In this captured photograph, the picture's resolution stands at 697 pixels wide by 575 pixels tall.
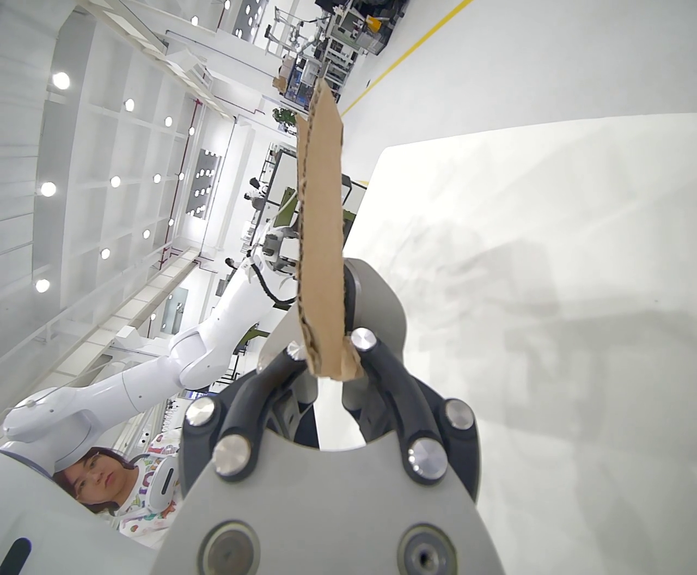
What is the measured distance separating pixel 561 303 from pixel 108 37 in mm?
5609

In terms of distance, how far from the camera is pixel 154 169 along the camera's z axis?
477.8 centimetres

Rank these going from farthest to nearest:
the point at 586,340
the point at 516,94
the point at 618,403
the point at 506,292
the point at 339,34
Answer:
the point at 339,34 > the point at 516,94 > the point at 506,292 > the point at 586,340 > the point at 618,403

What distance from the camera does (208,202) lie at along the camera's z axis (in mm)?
5486

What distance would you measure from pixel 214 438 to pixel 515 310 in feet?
0.76

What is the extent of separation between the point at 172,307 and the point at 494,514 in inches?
246.99

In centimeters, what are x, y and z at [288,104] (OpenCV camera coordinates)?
(-101.5, -288.3, 435.2)

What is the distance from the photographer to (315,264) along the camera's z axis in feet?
0.27

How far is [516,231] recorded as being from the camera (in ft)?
0.77

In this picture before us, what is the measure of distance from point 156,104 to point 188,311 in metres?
3.92

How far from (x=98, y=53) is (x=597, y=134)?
5447 millimetres

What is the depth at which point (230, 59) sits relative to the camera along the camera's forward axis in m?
3.94

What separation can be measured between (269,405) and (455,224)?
0.30m

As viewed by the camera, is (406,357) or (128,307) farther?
(128,307)

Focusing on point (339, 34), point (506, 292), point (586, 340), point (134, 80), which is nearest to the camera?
point (586, 340)

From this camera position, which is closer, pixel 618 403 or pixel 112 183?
pixel 618 403

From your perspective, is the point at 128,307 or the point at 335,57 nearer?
the point at 335,57

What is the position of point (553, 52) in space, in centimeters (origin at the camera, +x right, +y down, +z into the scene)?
(85.6, -91.2, 97.6)

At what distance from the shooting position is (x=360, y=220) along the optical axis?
60.8 cm

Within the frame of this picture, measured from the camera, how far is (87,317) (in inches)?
158.43

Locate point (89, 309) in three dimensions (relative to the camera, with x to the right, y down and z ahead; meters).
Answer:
(-4.348, 0.622, 4.043)

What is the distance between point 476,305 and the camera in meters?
0.25

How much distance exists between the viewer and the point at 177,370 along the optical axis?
51.8cm
